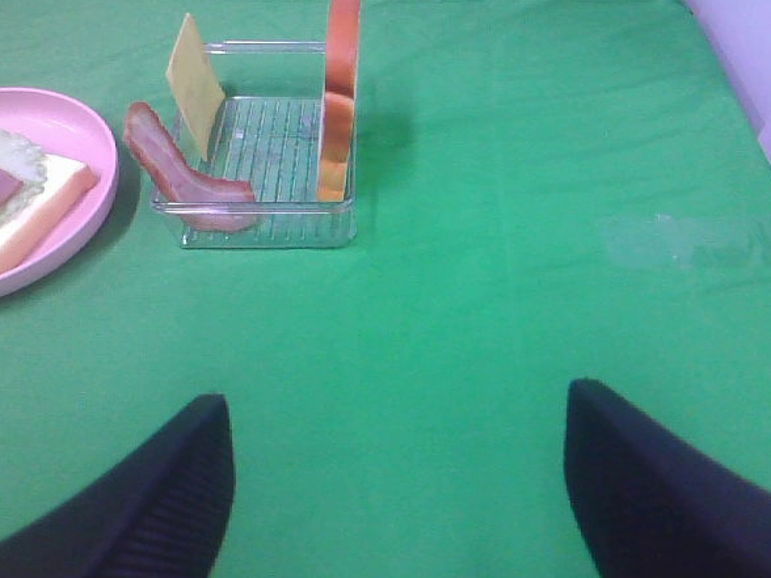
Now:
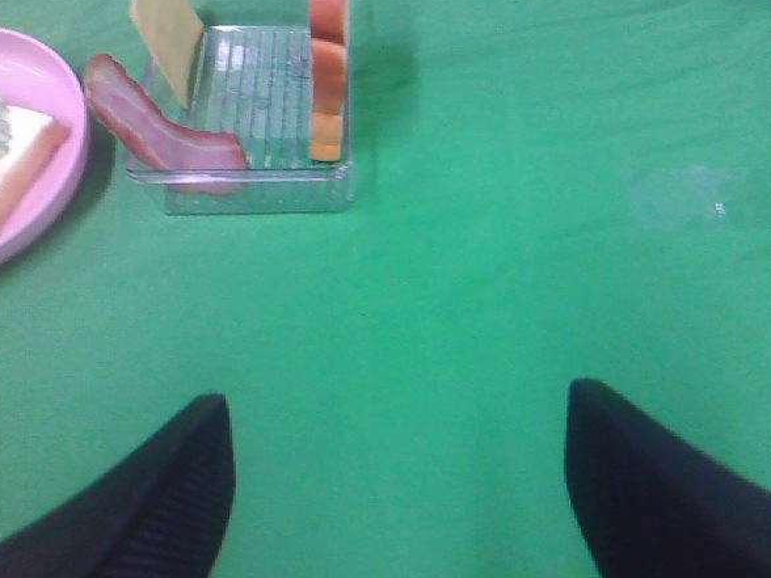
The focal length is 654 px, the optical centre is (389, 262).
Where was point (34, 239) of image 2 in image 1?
[59, 265]
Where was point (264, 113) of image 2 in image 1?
[276, 166]
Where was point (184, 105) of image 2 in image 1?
[204, 158]
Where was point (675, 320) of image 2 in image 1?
[650, 344]
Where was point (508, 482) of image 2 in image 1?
[494, 486]
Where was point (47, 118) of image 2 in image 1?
[81, 165]
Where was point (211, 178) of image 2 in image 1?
[228, 211]
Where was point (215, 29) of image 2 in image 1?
[235, 99]
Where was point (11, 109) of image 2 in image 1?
[48, 157]
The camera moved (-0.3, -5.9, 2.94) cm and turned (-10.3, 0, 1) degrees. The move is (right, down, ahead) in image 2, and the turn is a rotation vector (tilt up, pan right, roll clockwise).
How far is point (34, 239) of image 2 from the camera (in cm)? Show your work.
Match in image 1: (59, 265)
Lens distortion: small
Without the rotation = (59, 265) rotated by (10.3, 0, -1) degrees = (53, 152)
Shift in y = 152 - 239 = -87 px
Pixels from centre = 152 - 262 = -110 px
Depth = (focal length * move down - pixels from centre * move ahead) / shift = (654 * (-5.9) - (-110) * 2.94) / (-87) = (-3858.6 - (-323.4)) / (-87) = -3535.2 / (-87) = 40.6 cm
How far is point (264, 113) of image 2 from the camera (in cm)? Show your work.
Match in image 1: (276, 166)
Lens distortion: small
Without the rotation = (276, 166) rotated by (10.3, 0, -1) degrees = (268, 43)
Shift in y = 43 - 113 = -70 px
Pixels from centre = 43 - 262 = -219 px
Depth = (focal length * move down - pixels from centre * move ahead) / shift = (654 * (-5.9) - (-219) * 2.94) / (-70) = (-3858.6 - (-643.86)) / (-70) = -3214.74 / (-70) = 45.9 cm
